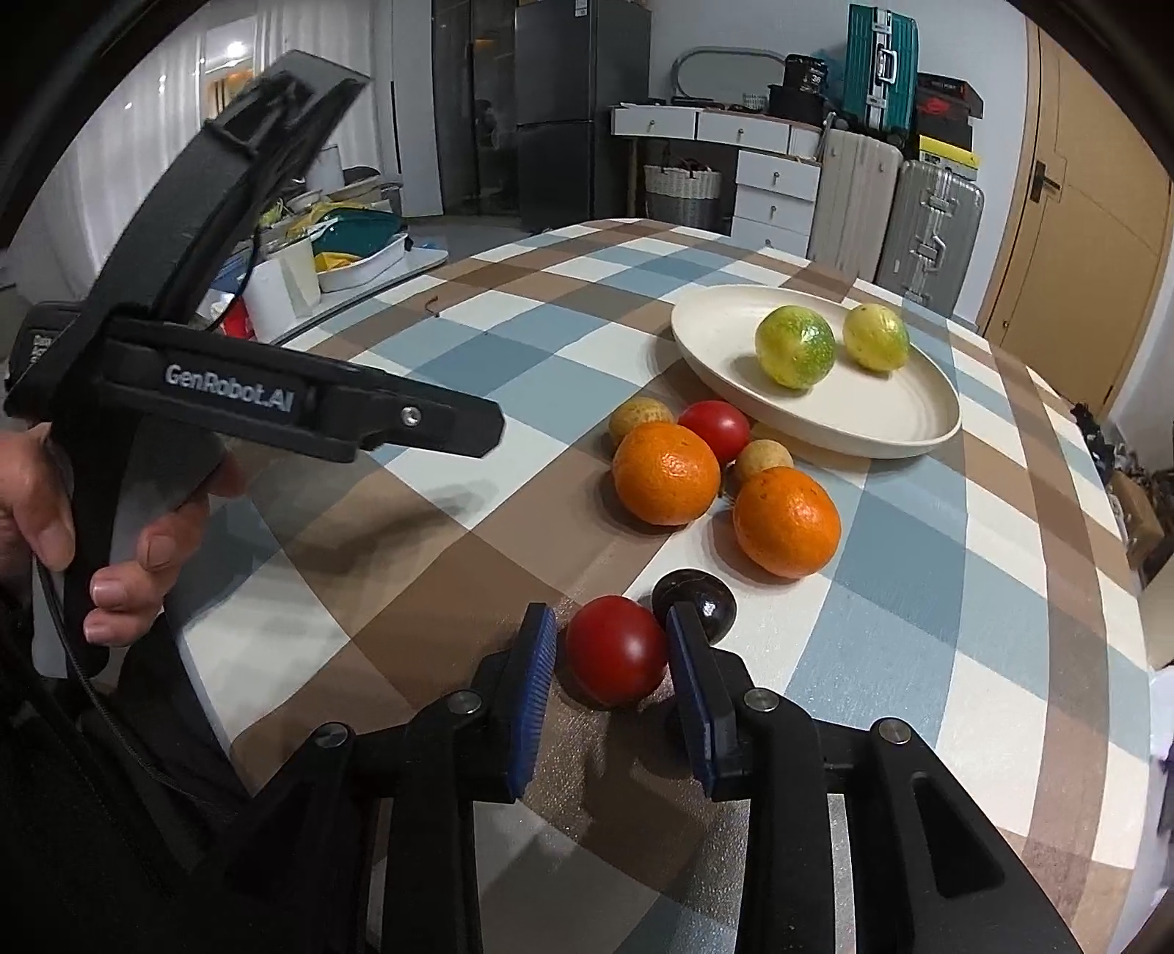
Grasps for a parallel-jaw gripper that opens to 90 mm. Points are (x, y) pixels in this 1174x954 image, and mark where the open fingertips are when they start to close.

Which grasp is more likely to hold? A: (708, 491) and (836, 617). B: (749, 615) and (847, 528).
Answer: B

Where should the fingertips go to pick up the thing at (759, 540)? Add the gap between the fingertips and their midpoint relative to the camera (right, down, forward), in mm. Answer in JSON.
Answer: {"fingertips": [[702, 564], [854, 564]], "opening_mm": 63, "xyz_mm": [65, 21, 158]}

